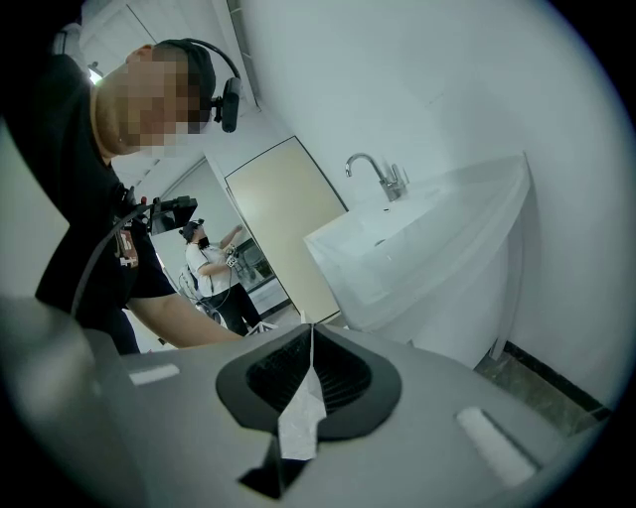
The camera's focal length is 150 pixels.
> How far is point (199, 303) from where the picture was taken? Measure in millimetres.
1300
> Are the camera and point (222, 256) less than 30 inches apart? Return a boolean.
False
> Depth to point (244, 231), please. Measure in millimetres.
2201
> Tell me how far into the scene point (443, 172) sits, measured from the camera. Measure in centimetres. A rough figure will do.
36
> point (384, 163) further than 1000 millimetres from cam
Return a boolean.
False
